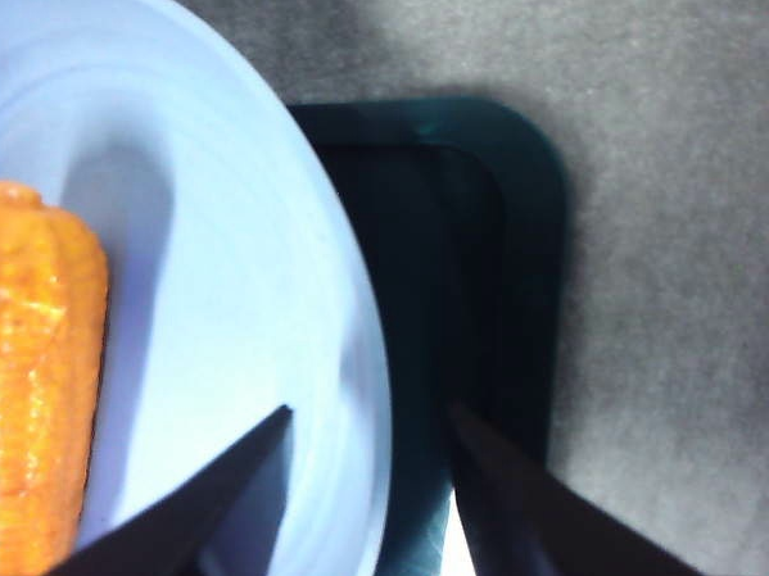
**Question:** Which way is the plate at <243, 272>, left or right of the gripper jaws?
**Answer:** I'd say left.

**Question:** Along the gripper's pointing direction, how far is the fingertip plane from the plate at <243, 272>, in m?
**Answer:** Roughly 0.040 m.

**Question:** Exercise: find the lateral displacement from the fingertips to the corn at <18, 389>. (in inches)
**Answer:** Close to 3.4 in to the left.

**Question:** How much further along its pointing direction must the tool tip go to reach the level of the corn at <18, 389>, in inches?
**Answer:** About 0.7 in.

